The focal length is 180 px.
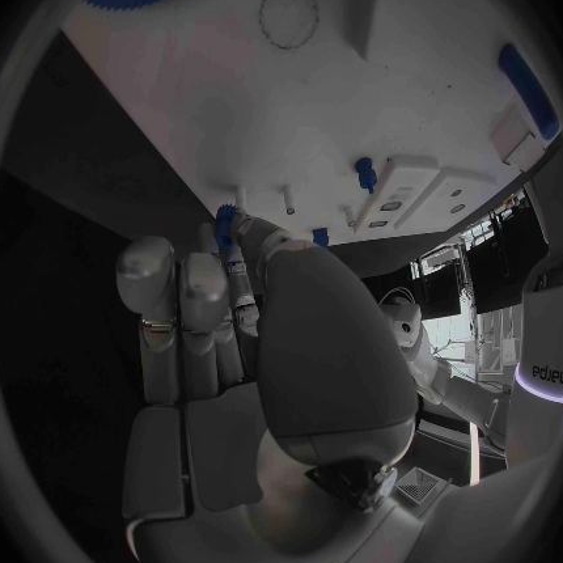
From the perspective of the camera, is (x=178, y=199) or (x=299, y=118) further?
(x=178, y=199)

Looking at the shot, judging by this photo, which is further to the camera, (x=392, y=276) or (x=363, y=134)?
(x=392, y=276)

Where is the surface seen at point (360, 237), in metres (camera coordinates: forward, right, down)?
(0.257, 0.125, -0.055)

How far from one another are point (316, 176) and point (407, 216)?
0.476 ft

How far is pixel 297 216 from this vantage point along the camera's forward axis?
186 mm

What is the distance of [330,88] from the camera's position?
66 millimetres

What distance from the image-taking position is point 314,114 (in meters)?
0.081

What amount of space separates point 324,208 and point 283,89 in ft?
0.395

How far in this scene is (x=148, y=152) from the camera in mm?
81

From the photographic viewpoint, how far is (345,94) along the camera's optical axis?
0.227ft

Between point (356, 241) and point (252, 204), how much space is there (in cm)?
20.6

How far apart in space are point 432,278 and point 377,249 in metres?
1.472

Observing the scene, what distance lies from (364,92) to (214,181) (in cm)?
11.1

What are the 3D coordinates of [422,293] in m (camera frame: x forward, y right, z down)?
(1.313, 1.290, 0.097)

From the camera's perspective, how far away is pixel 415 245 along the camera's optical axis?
0.340 m

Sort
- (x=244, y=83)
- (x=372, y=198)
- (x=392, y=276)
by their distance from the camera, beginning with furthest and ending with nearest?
(x=392, y=276), (x=372, y=198), (x=244, y=83)

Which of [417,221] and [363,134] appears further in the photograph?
[417,221]

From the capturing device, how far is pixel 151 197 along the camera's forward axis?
0.119 m

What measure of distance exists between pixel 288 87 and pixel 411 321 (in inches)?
12.91

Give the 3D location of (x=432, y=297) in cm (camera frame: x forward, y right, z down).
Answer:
(122.5, 134.4, 12.3)

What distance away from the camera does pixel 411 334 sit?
27.2 cm

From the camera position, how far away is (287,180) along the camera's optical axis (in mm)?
130

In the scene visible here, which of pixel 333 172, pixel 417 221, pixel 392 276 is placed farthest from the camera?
pixel 392 276
